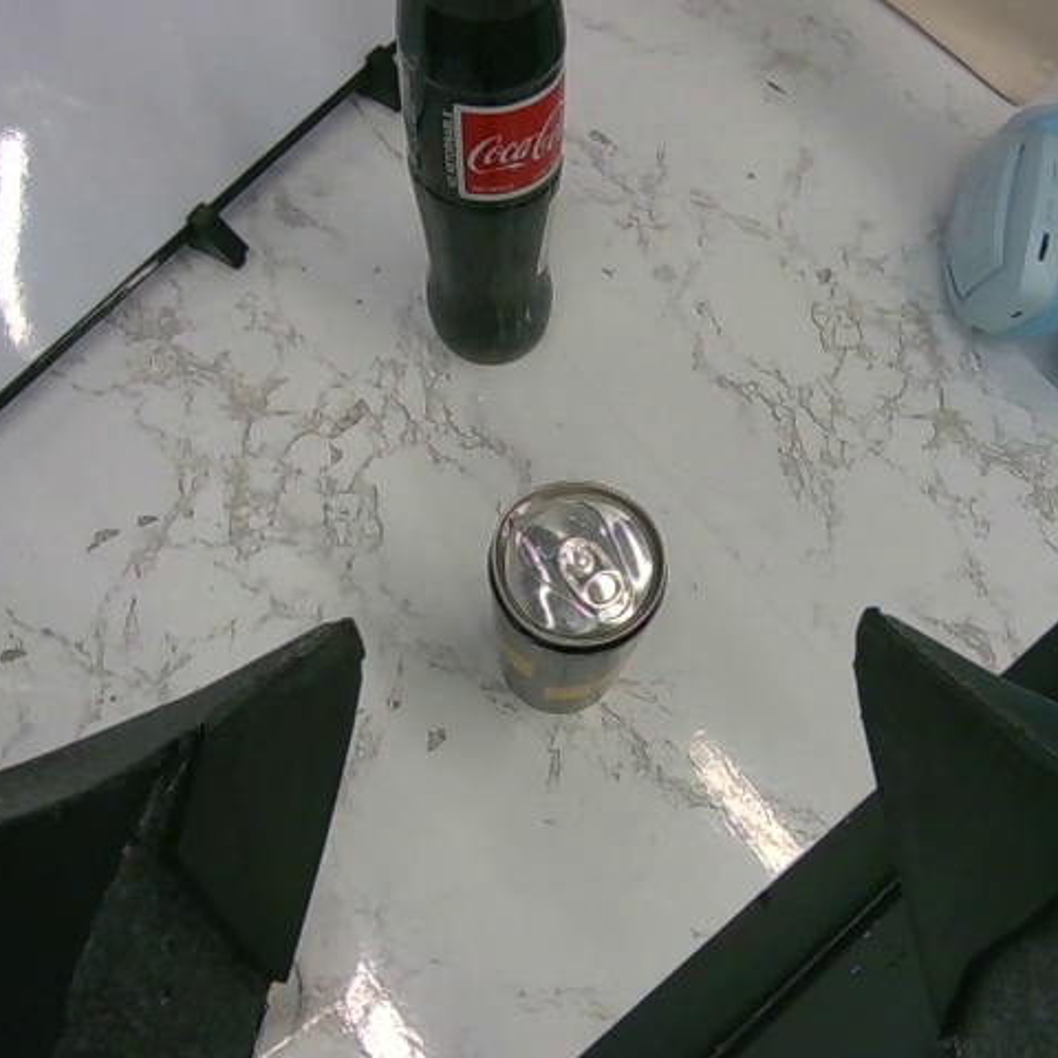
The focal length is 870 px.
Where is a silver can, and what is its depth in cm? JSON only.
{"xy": [574, 556], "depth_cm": 26.8}
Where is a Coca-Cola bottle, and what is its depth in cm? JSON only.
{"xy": [481, 60], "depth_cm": 29.2}
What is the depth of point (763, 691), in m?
0.41
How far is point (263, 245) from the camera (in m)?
0.47
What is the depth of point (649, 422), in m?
0.46
